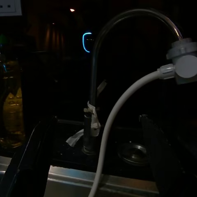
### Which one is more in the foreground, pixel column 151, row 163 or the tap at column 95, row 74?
pixel column 151, row 163

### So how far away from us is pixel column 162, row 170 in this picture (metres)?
0.079m

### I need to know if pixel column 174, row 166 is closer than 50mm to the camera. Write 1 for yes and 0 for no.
0

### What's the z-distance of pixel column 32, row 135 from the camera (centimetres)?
7.7cm

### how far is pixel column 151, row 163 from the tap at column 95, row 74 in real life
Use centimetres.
25.1cm

